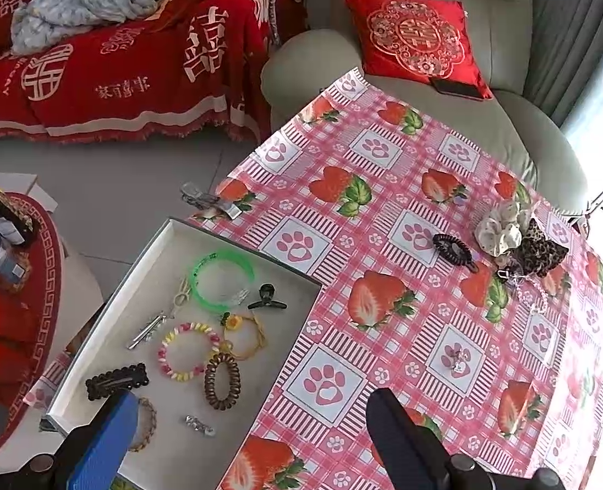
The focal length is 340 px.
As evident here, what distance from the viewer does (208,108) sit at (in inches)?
40.65

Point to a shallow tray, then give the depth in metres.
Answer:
[172, 485], 0.270 metres

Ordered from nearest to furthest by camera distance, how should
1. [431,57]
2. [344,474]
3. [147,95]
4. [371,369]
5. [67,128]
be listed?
[344,474] < [371,369] < [431,57] < [147,95] < [67,128]

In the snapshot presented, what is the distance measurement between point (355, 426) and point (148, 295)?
11.47 inches

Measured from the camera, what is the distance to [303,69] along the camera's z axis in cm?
76.8

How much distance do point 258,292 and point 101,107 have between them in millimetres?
1100

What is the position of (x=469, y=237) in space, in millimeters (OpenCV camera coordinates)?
(262, -21, 482)

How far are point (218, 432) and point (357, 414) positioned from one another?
0.155 metres

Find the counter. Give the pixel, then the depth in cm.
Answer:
(370,479), 30.2 cm

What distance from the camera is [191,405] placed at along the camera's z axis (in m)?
0.319

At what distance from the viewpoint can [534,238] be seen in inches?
17.86

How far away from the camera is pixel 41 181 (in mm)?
1138

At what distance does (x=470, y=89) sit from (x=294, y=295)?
91.2 cm

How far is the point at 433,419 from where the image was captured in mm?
343

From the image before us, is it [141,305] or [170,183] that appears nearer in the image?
[141,305]

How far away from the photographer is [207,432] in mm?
303

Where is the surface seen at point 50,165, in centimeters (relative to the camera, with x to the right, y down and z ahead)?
(-107.9, -40.9, 118.0)

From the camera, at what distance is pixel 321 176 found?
505 millimetres
